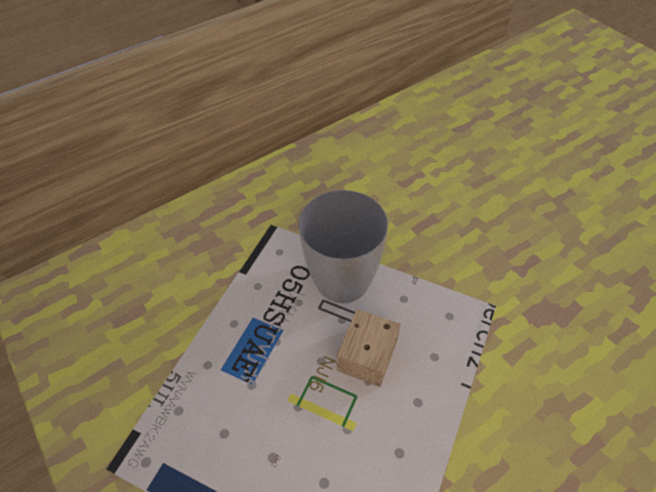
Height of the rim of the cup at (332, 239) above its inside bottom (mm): 109
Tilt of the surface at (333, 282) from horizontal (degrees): 83
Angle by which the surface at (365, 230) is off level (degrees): 83
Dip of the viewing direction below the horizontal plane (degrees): 53
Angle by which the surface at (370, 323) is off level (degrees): 0
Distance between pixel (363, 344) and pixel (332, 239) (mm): 155
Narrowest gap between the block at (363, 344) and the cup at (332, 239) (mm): 24
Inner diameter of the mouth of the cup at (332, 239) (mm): 97
